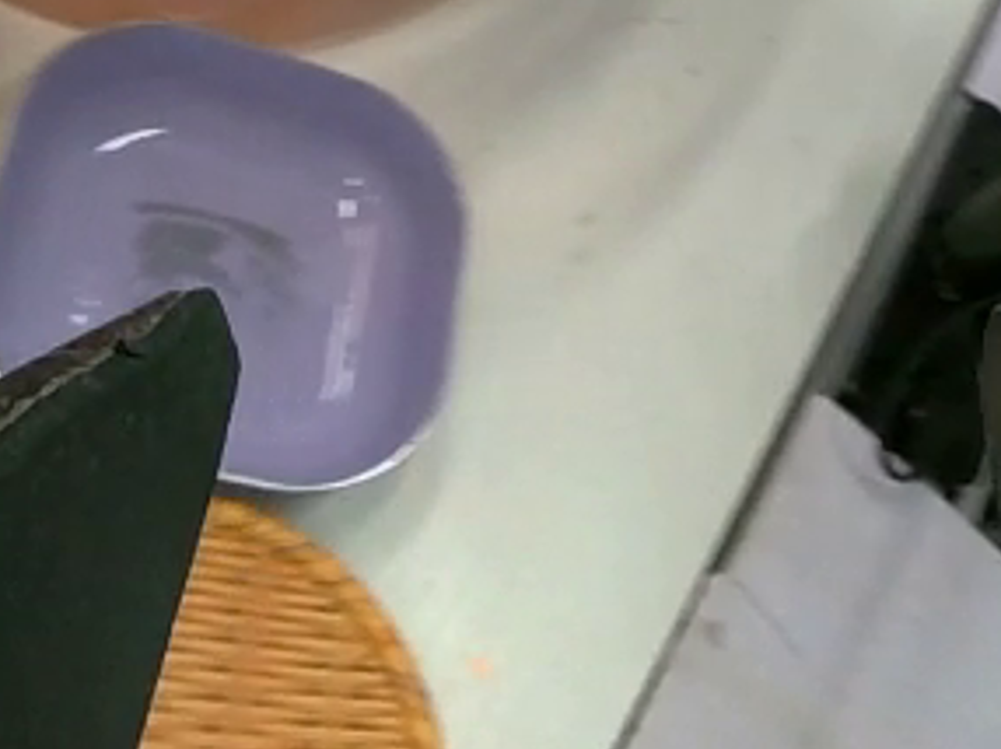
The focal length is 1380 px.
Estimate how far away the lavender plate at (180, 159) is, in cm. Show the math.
Physical size ≈ 14.4 cm
Edges: (2, 164), (451, 343)
Apparent size = √((451 - 2)² + (343 - 164)²) = 483 px
Distance = focal length · physical size / apparent size = 1380 · 14.4 / 483 = 41.1 cm
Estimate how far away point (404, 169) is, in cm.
46.9
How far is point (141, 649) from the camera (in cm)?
12.6
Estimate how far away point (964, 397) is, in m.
0.574
